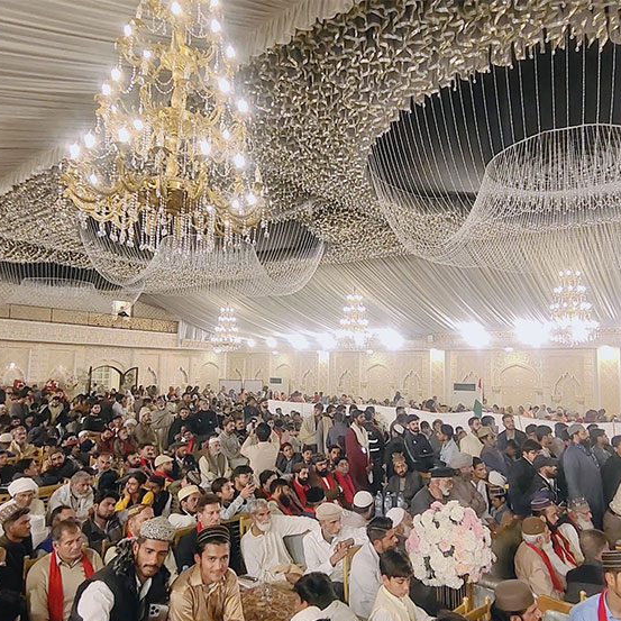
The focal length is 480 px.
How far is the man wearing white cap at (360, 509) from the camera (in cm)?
373.8
